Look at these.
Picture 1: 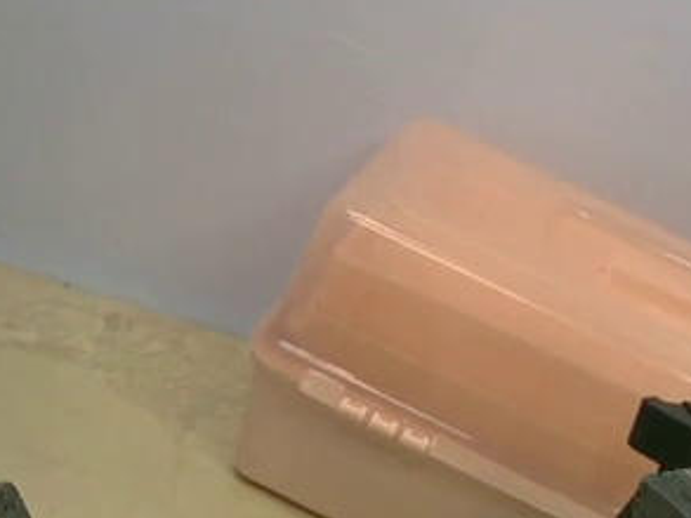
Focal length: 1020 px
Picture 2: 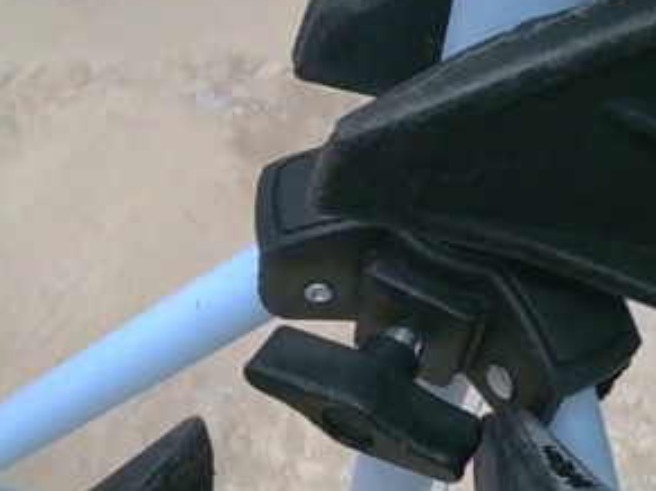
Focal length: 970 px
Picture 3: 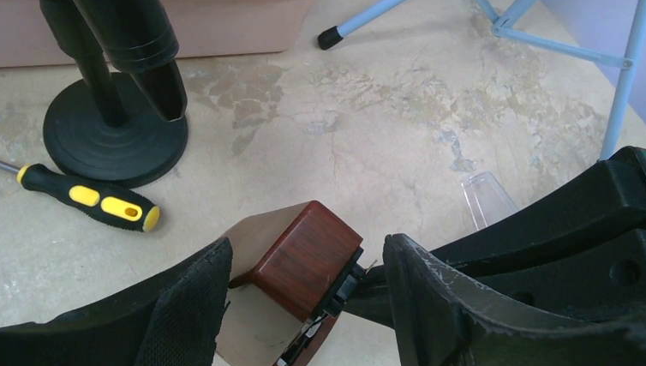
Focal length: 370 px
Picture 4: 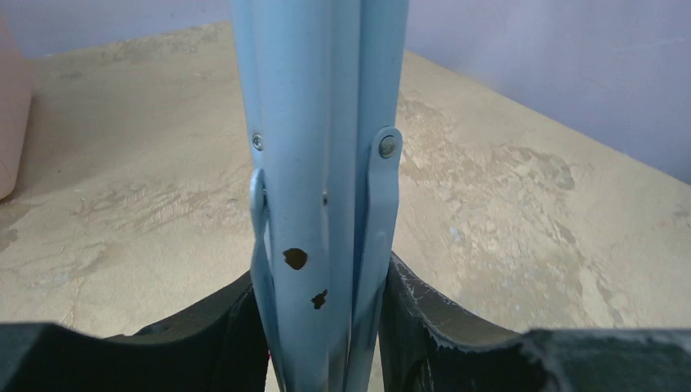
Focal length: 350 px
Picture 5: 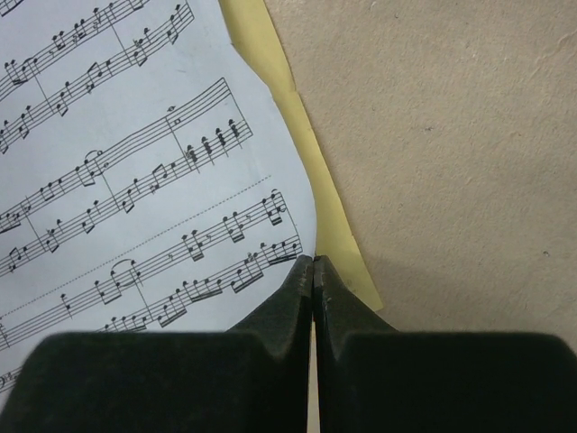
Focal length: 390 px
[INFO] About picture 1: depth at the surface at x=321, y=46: 70 cm
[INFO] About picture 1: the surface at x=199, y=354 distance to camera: 75 cm
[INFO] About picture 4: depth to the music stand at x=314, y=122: 6 cm
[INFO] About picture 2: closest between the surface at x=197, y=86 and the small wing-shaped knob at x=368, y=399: the small wing-shaped knob at x=368, y=399
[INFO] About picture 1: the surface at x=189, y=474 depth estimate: 64 cm
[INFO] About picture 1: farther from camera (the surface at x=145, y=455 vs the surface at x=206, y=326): the surface at x=206, y=326
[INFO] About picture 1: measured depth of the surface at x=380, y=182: 59 cm
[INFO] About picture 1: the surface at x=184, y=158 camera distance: 74 cm
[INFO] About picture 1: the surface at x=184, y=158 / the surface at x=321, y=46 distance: 13 cm
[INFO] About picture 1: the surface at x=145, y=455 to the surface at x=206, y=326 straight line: 16 cm
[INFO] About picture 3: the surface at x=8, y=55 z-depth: 30 cm
